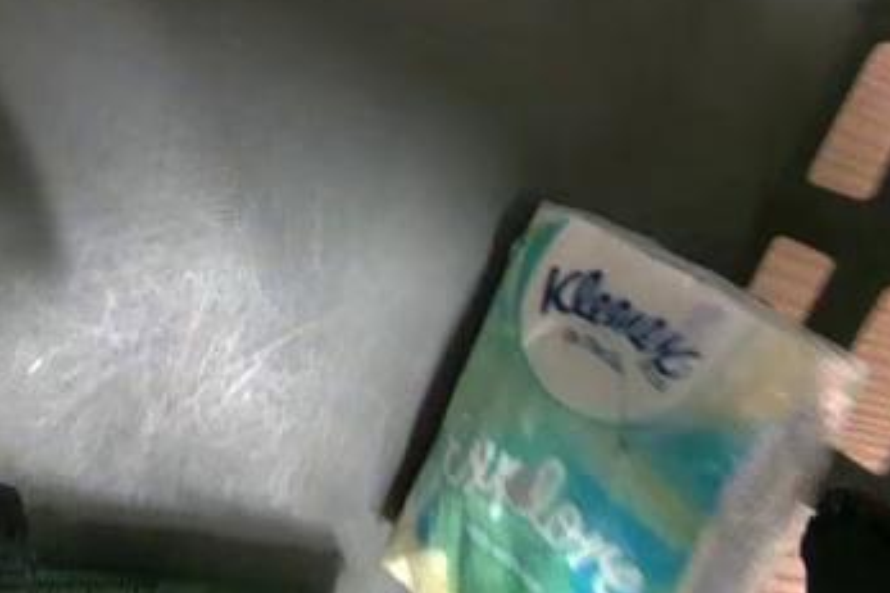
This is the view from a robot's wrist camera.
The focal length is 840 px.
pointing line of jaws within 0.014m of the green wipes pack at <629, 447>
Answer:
Nope
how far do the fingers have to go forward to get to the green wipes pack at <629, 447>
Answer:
About 2.3cm along the axis.
